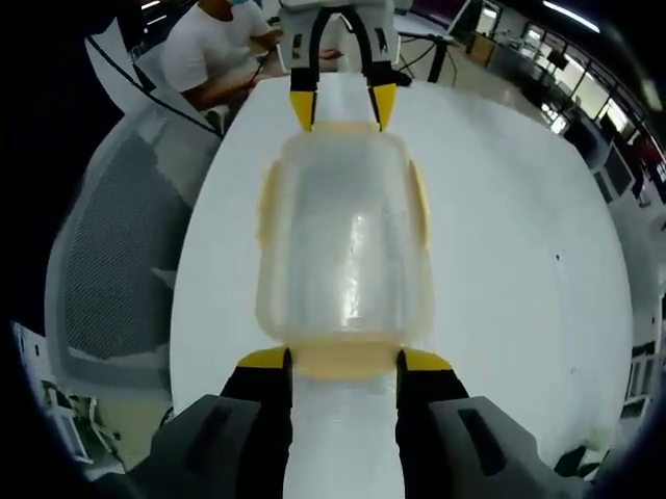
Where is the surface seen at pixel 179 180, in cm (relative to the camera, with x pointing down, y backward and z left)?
(-11.3, -26.0, 25.0)

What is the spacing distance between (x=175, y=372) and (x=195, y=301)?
9.9 cm

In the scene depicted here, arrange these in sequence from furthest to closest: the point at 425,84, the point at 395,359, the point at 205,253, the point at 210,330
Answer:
the point at 425,84
the point at 205,253
the point at 210,330
the point at 395,359

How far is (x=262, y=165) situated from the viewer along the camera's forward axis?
0.947 feet

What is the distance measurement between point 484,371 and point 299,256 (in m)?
0.240

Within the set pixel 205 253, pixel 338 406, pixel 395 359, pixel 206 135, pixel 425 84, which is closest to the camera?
pixel 395 359

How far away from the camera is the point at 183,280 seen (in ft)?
0.740

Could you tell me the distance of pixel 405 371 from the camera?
86 millimetres

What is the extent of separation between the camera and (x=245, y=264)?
23.4 centimetres

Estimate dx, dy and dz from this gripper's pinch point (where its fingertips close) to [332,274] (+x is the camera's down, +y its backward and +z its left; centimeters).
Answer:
(-3.8, -4.5, 1.8)

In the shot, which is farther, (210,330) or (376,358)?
(210,330)

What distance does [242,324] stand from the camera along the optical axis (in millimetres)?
209

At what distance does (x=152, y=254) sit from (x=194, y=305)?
109 millimetres

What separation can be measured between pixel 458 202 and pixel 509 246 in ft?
0.326

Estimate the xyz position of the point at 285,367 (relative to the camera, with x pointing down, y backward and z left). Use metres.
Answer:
(0.051, -0.086, 0.025)

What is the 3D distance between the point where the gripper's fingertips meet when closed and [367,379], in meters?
0.095

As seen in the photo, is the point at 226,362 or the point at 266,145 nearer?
the point at 226,362

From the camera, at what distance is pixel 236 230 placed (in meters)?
0.250

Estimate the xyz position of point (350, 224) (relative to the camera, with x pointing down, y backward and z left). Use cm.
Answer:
(-2.4, -18.3, -0.8)

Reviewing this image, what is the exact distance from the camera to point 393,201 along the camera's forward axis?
190mm

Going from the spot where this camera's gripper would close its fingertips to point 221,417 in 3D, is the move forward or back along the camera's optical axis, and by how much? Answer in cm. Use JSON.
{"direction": "back", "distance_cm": 8.3}

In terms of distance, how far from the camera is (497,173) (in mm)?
295

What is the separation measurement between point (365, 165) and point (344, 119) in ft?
0.647

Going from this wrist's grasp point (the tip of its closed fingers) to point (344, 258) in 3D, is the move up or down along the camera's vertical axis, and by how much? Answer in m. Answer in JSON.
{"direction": "up", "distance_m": 0.051}

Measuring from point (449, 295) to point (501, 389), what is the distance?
14.7 cm

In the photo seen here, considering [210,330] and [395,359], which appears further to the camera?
[210,330]

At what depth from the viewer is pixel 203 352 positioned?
195mm
